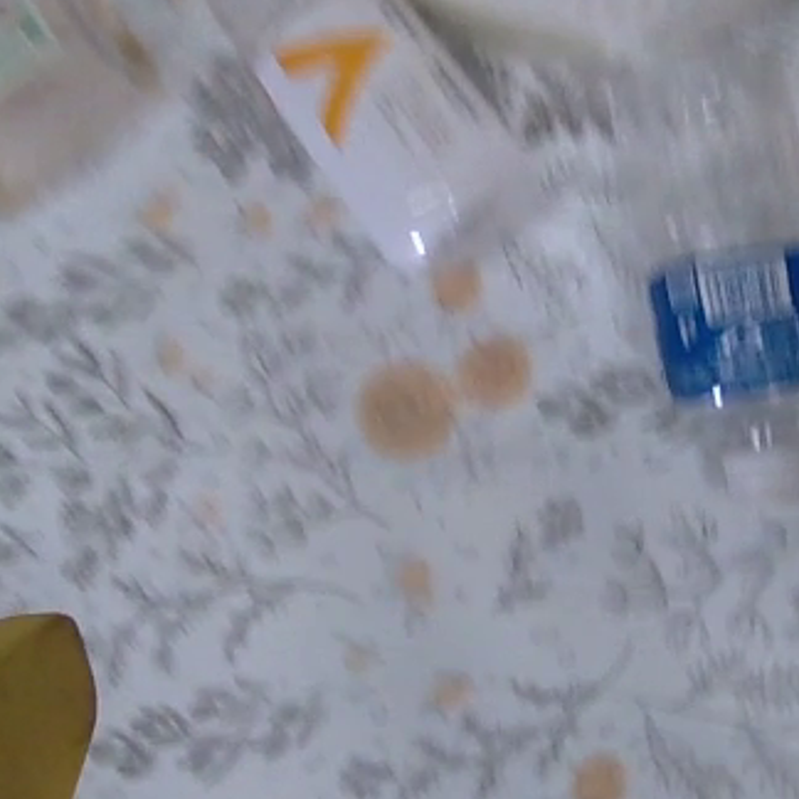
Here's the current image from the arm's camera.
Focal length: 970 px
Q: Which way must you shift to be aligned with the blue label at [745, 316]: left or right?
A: Easy: right.
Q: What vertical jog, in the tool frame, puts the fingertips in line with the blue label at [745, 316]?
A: The gripper should go 0.070 metres down.
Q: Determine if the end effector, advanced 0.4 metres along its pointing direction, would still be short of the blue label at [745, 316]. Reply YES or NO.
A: NO
